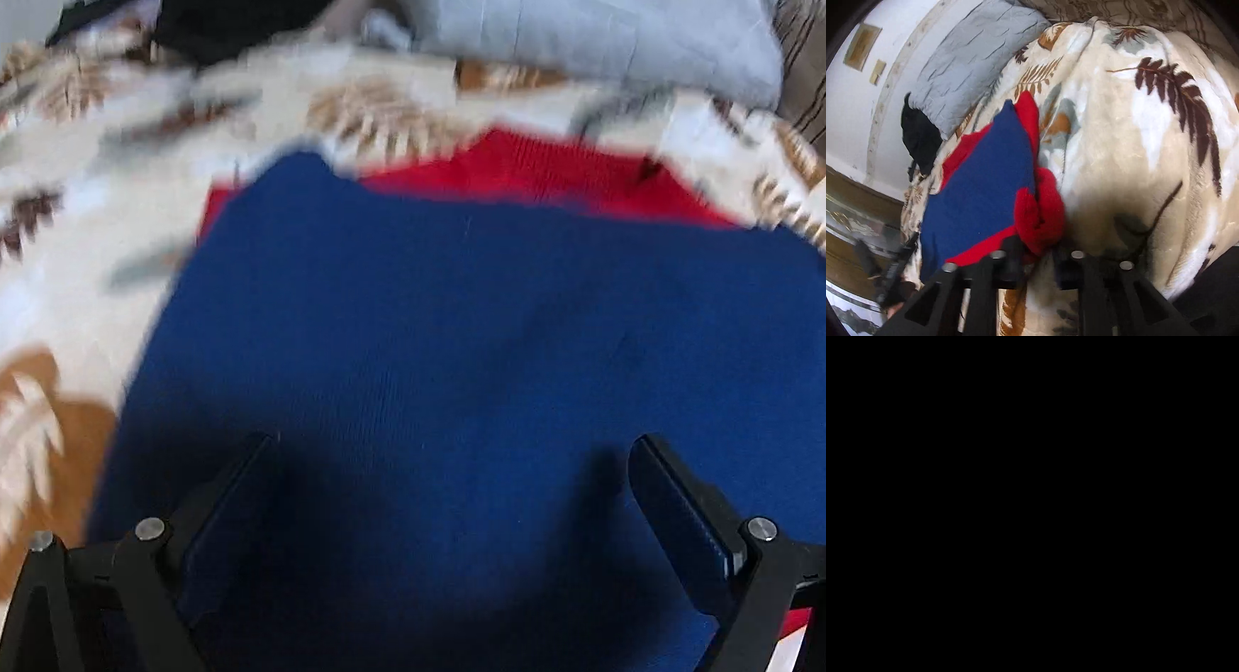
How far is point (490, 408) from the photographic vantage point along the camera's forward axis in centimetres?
12.9

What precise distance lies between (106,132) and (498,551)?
428 millimetres

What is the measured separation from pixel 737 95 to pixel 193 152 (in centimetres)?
63.1

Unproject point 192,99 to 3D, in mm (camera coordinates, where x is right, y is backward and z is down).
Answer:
(-207, -318, -209)

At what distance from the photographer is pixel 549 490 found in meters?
0.112

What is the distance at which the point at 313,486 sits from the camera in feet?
0.371

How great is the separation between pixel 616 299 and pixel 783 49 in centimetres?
66.7

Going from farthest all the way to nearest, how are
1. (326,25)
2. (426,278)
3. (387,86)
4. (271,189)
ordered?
(326,25), (387,86), (271,189), (426,278)

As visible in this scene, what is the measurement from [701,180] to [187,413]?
1.280ft

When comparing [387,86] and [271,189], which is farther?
[387,86]

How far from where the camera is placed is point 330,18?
442 mm

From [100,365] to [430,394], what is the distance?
145 millimetres

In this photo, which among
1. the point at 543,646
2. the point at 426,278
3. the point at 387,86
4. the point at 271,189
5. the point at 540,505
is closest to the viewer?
the point at 543,646

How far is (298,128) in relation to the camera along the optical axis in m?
0.286

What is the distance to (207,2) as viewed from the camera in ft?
1.166

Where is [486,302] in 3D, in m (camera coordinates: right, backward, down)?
(0.027, -0.159, -0.012)

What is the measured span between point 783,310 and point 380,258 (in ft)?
0.665

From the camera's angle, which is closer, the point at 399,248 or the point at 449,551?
the point at 449,551

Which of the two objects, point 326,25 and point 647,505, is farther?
point 326,25

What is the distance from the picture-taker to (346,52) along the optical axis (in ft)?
1.264

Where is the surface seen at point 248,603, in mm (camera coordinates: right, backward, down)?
(-44, -91, 69)

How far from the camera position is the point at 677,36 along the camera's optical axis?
345 millimetres

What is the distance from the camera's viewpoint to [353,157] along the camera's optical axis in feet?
0.874
